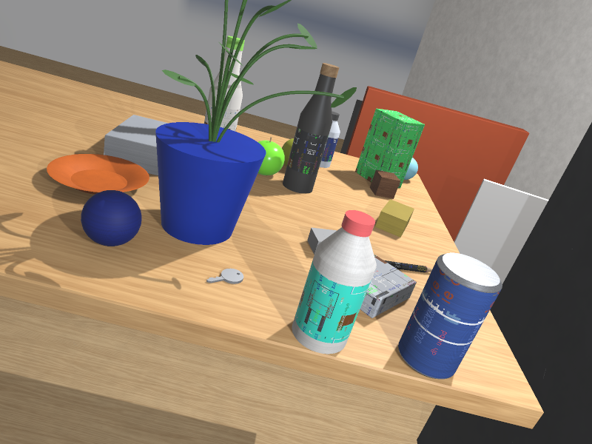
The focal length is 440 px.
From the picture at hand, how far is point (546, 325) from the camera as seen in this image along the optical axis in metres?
1.05

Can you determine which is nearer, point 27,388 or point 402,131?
point 402,131

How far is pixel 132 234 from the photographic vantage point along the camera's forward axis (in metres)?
0.52

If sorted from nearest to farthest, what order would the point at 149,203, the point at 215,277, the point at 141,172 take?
1. the point at 215,277
2. the point at 149,203
3. the point at 141,172

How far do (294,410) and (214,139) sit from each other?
126.1 centimetres

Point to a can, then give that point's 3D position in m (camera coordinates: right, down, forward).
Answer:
(448, 314), at (0.149, 0.091, 0.434)

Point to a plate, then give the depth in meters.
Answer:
(98, 173), 0.689 meters

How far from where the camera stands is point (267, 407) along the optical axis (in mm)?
1549

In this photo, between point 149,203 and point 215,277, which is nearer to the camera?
point 215,277

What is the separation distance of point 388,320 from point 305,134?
0.38 meters

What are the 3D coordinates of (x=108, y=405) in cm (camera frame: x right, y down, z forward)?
(-59.2, 57.8, 140.3)

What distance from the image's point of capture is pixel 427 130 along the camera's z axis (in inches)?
84.46

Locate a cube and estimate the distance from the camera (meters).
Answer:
(385, 184), 0.921 meters

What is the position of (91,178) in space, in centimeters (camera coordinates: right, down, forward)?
(-30.7, -6.5, 66.8)

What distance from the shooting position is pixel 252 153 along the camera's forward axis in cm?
57.1

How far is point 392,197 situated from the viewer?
938 mm

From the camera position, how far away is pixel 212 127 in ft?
1.86

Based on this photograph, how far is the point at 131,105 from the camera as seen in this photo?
3.477 feet

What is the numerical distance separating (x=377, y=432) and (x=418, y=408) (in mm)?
244

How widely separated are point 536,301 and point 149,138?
0.98m

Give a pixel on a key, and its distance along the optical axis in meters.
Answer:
(228, 277), 0.534 meters
